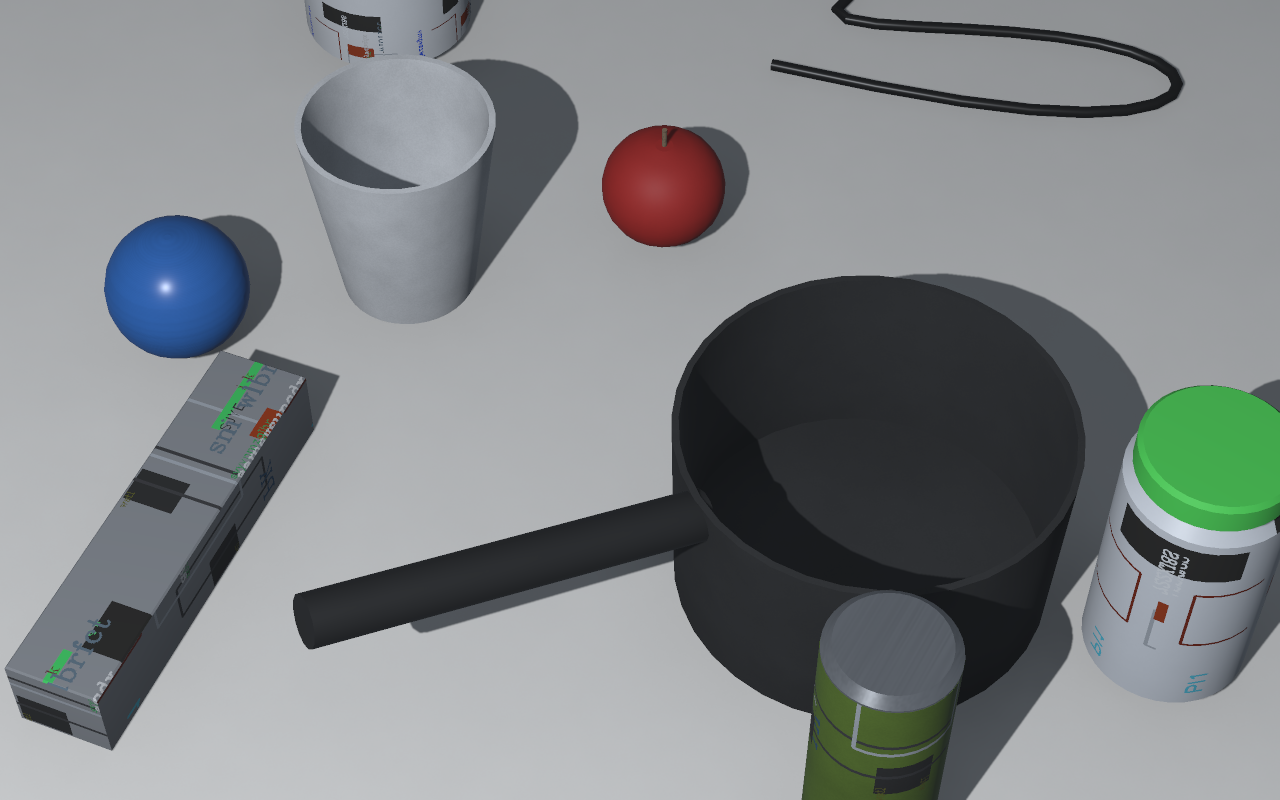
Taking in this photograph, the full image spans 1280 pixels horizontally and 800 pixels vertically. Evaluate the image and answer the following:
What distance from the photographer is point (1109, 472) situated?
42.97 inches

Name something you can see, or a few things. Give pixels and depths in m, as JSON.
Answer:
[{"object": "pot", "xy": [818, 481], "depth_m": 1.082}, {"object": "box", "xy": [161, 551], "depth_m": 1.011}]

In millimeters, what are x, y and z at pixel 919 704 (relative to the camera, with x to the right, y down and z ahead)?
(100, 109, 856)

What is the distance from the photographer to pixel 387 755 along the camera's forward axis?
99.3 centimetres

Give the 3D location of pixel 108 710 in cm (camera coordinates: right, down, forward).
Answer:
(-21.7, 12.7, 97.7)

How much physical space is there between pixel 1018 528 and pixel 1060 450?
0.208 ft

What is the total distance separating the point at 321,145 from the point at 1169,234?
16.48 inches

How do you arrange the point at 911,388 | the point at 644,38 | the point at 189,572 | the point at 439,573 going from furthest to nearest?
the point at 644,38, the point at 911,388, the point at 189,572, the point at 439,573

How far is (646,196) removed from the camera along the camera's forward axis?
44.90 inches

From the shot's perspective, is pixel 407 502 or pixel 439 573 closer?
pixel 439 573

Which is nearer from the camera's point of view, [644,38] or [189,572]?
[189,572]

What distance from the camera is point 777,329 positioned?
1.047 m

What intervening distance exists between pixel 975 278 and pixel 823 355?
0.133 meters

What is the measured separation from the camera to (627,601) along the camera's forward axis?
1044mm

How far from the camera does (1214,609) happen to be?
37.53 inches

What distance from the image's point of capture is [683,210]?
1143 millimetres

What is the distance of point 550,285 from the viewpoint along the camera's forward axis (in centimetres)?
116.3

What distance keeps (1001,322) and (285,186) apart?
386 millimetres
